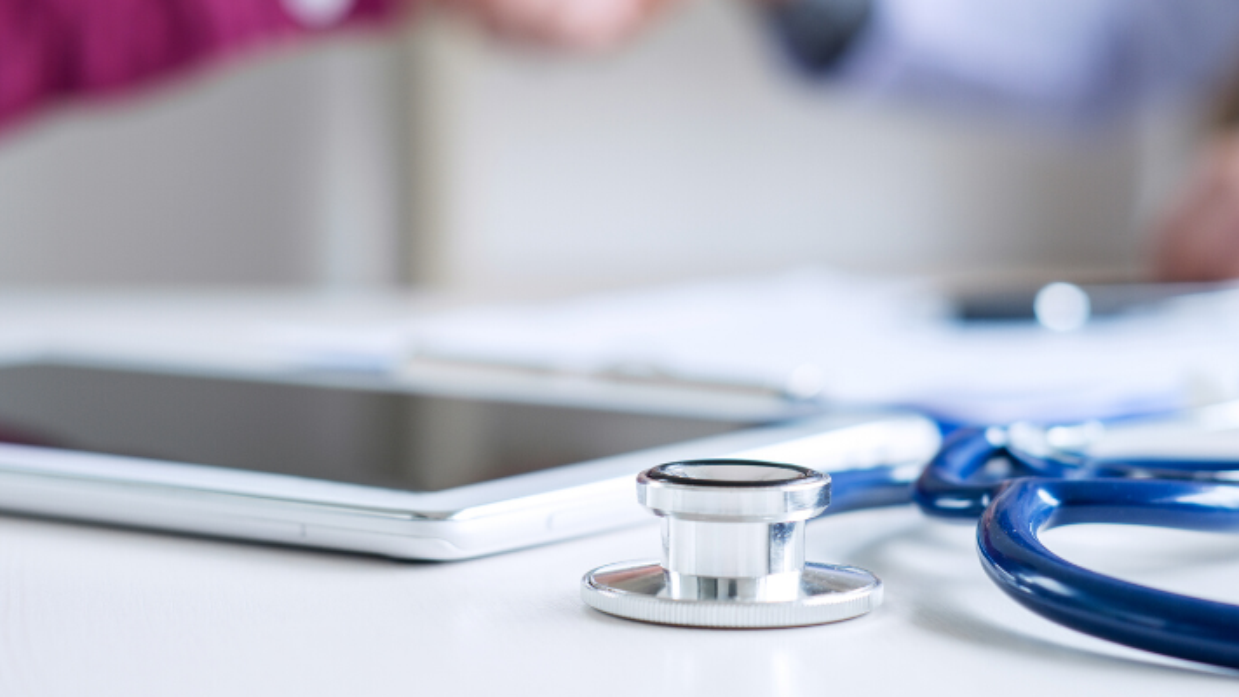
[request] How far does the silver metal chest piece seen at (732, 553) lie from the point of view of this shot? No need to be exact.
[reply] 13 inches
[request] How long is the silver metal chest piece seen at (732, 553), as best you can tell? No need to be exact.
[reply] 2 inches
